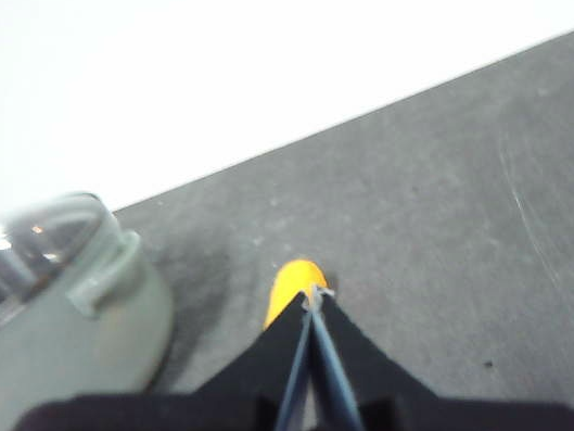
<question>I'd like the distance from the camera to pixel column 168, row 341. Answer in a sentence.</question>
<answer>That's 0.440 metres.</answer>
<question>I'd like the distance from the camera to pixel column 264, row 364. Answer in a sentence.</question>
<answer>It's roughly 0.089 metres from the lens.</answer>
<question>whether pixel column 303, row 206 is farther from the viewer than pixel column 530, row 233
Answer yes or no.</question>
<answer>yes</answer>
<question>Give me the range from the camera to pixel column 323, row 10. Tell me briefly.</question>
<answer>Estimated at 0.686 metres.</answer>
